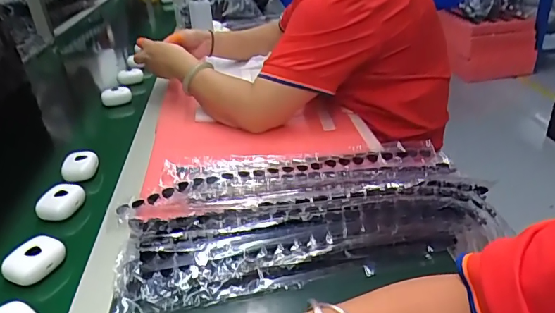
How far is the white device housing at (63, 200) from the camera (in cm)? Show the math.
Edge pixels: (41, 219), (79, 185)
True size ~ 6.6 cm
Apparent size = sqrt((79 - 41)**2 + (219 - 185)**2) = 51 px
Focal length ~ 430 px
Distance from the camera = focal length * true size / apparent size = 430 * 6.6 / 51 = 55.6 cm
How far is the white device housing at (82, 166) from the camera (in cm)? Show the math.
Edge pixels: (61, 166), (98, 166)
True size ~ 5.4 cm
Apparent size = 98 - 61 = 37 px
Distance from the camera = focal length * true size / apparent size = 430 * 5.4 / 37 = 62.8 cm
